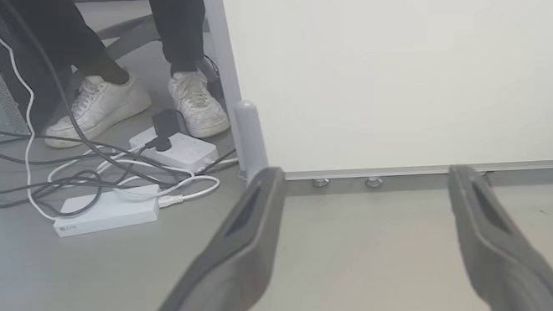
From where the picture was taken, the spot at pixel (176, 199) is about 97.8 centimetres away.
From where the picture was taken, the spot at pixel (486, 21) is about 62.8 centimetres away.
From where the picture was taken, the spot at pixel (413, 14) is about 64.3 centimetres away.
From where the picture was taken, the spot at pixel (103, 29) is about 161.1 centimetres away.
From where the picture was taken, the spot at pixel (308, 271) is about 75.0 centimetres away.
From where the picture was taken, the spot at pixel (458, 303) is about 62.9 centimetres away.
